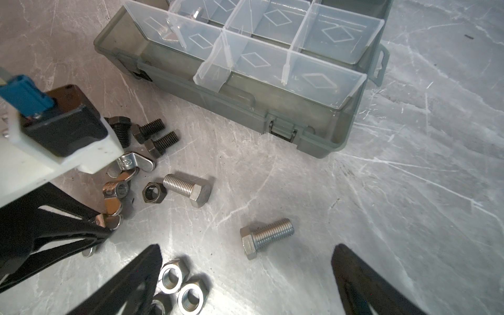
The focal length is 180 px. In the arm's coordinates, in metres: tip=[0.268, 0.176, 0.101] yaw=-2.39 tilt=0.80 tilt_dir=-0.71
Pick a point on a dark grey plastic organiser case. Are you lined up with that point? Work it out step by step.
Dark grey plastic organiser case: pixel (264, 99)
Where the gripper would land if it went straight down: (252, 238)
Gap right in the picture: about 0.016 m
Gap up in the picture: about 0.148 m
Picture right, in the arm's axes = (cos(yaw), sin(yaw)) = (cos(-2.39), sin(-2.39)) = (-0.731, -0.683)
Picture up, in the arm's axes = (-sin(yaw), cos(yaw)) = (0.683, -0.731)
Move = gap right * picture right + gap up * picture up = 0.016 * (-0.731, -0.683) + 0.148 * (0.683, -0.731) = (0.089, -0.119) m
Goal = tip + move = (0.268, 0.176) + (0.089, -0.119) = (0.357, 0.057) m
Length of the move = sqrt(0.089^2 + (-0.119)^2) = 0.149 m
Lined up (within 0.02 m)? 0.149 >= 0.02, so no
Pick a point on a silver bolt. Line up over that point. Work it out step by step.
Silver bolt: pixel (279, 230)
Where the gripper would land if it went straight down: (252, 238)
Gap right in the picture: about 0.025 m
Gap up in the picture: about 0.006 m
Picture right, in the arm's axes = (cos(yaw), sin(yaw)) = (cos(-2.39), sin(-2.39)) = (-0.731, -0.683)
Picture up, in the arm's axes = (-sin(yaw), cos(yaw)) = (0.683, -0.731)
Move = gap right * picture right + gap up * picture up = 0.025 * (-0.731, -0.683) + 0.006 * (0.683, -0.731) = (-0.014, -0.021) m
Goal = tip + move = (0.268, 0.176) + (-0.014, -0.021) = (0.254, 0.155) m
Length of the move = sqrt((-0.014)^2 + (-0.021)^2) = 0.025 m
Lined up to begin with (within 0.02 m)? 0.025 >= 0.02, so no
